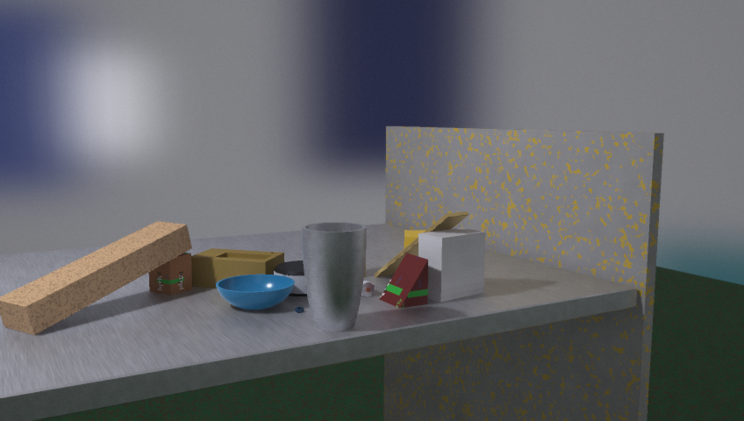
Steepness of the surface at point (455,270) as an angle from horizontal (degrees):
90
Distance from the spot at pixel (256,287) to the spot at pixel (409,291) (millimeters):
211
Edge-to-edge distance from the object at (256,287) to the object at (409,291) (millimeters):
118
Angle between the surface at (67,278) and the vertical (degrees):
76
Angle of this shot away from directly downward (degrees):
82
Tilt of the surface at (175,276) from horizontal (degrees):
90
